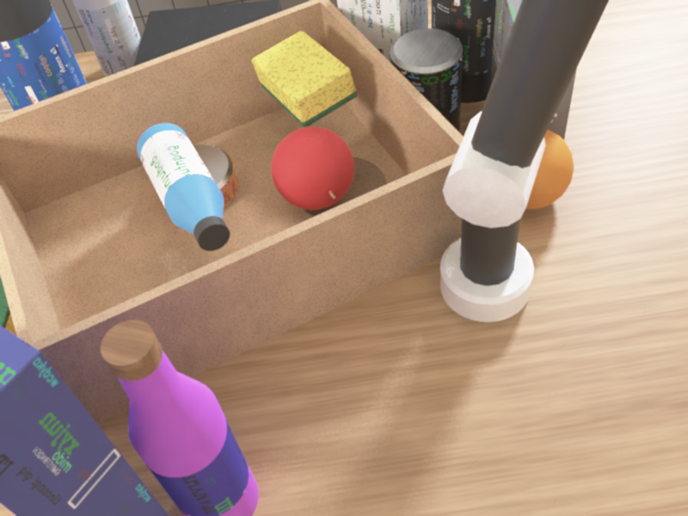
- depth reading for point column 60, row 458: 388mm
- depth reading for the sponge at column 304, row 78: 729mm
- depth reading for point column 217, row 428: 476mm
- depth reading for point column 270, row 52: 773mm
- depth reading for the bottle at column 179, row 427: 451mm
- depth reading for point column 666, row 212: 727mm
